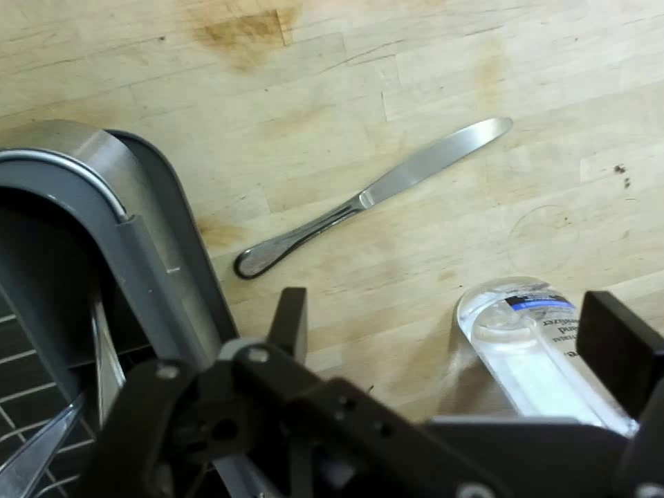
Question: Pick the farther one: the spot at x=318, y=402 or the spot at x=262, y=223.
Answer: The farther one is the spot at x=262, y=223.

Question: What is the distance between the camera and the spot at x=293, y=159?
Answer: 38.9 cm, roughly.

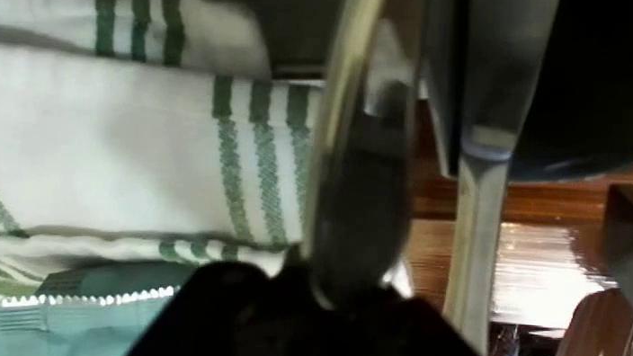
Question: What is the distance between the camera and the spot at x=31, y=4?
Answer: 22.1 cm, roughly.

